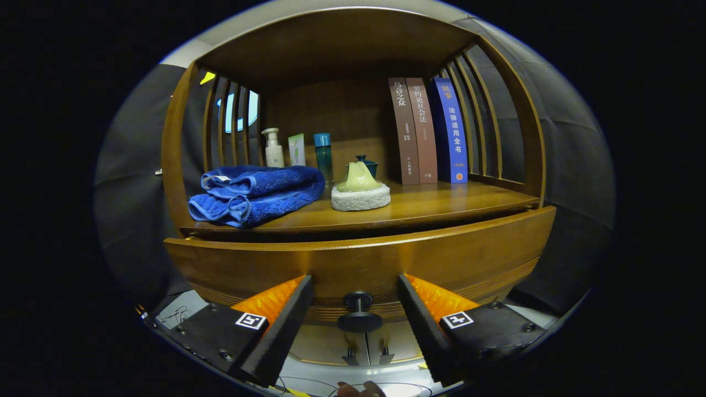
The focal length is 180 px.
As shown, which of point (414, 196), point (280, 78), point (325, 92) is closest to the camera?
point (414, 196)

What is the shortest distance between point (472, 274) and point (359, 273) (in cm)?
10.7

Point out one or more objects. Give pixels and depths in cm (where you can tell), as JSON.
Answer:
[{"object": "countertop", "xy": [442, 203], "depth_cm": 19.5}, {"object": "blue towel", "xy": [256, 194], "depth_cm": 19.2}, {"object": "knob", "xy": [358, 317]}, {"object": "drawer", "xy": [358, 264], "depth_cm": 12.8}]

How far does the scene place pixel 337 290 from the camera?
0.133 meters

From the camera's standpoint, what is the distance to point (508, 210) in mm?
156

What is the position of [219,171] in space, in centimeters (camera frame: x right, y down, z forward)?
(-23.7, -6.7, 23.9)

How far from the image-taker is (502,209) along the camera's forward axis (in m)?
0.156

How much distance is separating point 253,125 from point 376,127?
1.162ft

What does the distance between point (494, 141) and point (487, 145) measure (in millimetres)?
30

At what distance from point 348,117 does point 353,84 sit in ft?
0.428

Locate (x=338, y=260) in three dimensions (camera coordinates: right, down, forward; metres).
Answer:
(-0.014, 0.046, 0.127)

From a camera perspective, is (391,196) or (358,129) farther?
(358,129)

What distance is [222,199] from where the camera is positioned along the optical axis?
18.6 centimetres

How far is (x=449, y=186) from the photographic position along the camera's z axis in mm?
291

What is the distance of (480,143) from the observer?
0.915 feet

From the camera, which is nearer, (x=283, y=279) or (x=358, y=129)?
(x=283, y=279)

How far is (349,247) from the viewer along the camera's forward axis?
126 mm

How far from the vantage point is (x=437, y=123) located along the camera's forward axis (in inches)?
12.07
